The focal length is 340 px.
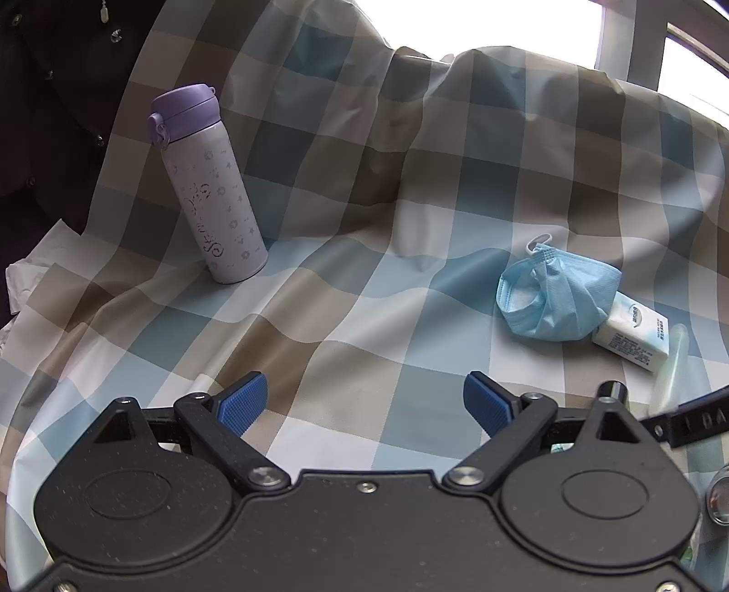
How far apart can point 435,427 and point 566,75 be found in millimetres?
373

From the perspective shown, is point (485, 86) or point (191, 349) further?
point (485, 86)

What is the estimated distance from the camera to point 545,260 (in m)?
0.23

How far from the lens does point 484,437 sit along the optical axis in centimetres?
19.2

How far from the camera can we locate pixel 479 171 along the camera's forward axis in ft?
1.06

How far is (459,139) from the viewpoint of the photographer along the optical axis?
31.8 centimetres

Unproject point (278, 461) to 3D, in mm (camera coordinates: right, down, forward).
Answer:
(-53, 99, 183)

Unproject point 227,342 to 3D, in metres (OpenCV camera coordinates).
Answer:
(-0.101, 0.033, 0.231)

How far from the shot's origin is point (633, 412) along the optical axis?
19.0 centimetres

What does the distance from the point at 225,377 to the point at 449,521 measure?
201mm

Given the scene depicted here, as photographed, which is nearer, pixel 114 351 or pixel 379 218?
pixel 114 351

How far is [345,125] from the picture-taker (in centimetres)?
31.0

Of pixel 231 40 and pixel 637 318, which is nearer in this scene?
pixel 637 318

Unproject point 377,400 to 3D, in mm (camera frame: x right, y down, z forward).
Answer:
(7, 67, 214)

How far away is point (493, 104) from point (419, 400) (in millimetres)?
298

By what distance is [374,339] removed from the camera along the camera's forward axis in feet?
0.79

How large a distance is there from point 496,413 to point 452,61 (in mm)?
355

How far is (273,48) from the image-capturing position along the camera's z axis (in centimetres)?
26.9

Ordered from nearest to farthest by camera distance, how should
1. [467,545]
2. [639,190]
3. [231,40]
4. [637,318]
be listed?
[467,545] → [637,318] → [231,40] → [639,190]

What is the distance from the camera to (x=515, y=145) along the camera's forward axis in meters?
0.30

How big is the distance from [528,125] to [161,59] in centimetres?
39.4

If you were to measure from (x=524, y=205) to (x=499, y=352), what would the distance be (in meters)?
0.17

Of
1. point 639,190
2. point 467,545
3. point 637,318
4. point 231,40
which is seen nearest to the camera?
point 467,545
